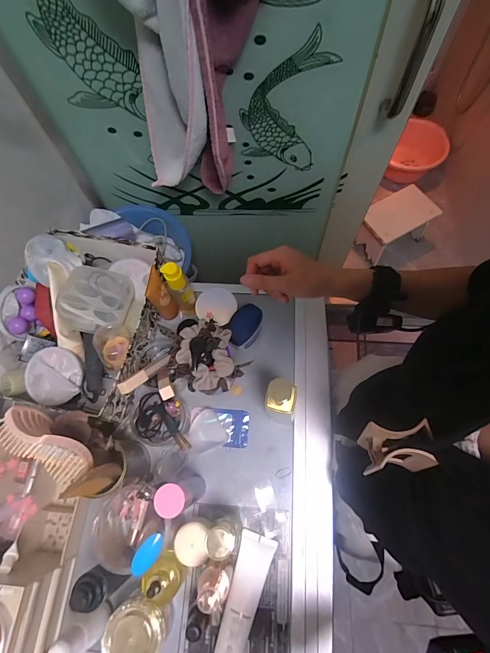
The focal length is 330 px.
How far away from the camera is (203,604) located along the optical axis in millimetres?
362

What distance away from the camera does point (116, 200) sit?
96.4 cm

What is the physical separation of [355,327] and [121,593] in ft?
1.595

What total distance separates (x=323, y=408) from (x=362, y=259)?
4.236ft

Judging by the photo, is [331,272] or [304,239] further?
[304,239]

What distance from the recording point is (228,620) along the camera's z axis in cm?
43.6

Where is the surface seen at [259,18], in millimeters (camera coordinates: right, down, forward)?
(24, -516, 548)

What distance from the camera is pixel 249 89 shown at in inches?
26.45

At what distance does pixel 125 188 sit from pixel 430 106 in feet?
6.010

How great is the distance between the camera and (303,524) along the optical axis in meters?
0.494

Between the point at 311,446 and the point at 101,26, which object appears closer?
the point at 311,446

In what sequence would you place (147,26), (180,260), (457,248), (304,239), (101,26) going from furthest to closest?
(457,248) > (304,239) > (180,260) > (101,26) > (147,26)

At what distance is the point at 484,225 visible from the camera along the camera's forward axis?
1.552 metres

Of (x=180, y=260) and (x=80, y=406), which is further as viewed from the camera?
(x=180, y=260)

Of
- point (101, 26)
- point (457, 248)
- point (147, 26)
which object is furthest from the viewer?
point (457, 248)

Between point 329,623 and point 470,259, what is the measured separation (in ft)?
5.479

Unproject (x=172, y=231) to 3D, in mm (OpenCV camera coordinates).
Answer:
(-214, -283, 972)

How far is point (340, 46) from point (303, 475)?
744 millimetres

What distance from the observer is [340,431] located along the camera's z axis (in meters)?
0.510

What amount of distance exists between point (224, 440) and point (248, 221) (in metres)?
0.714

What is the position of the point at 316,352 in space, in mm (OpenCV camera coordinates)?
(120, 44, 547)

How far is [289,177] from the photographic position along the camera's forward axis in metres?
0.862

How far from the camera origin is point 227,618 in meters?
0.438
